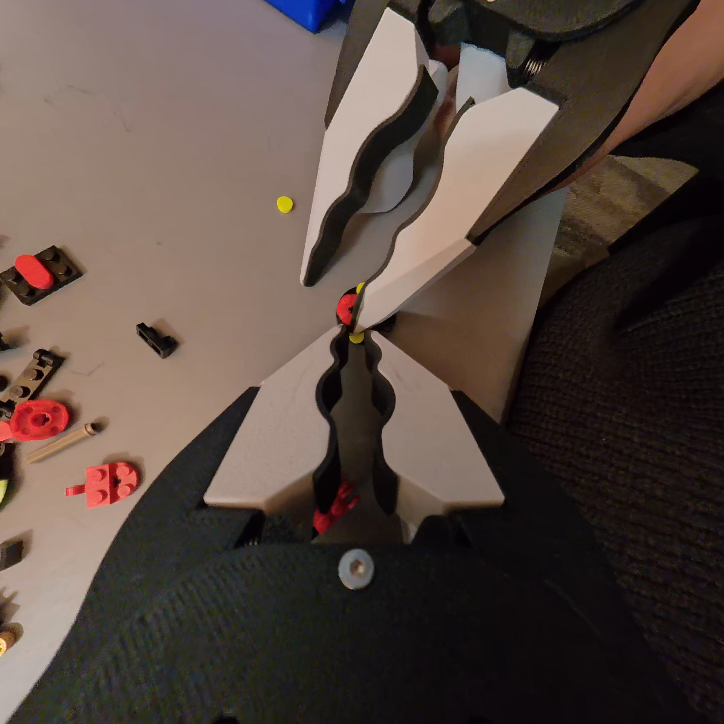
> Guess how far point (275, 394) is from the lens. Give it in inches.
~3.7 in
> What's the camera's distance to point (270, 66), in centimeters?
~17.2 cm
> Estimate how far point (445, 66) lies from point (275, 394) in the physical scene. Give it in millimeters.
~142 mm
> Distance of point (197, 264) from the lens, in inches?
~5.9 in
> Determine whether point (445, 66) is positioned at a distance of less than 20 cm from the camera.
Yes
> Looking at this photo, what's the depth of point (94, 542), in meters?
~0.124 m
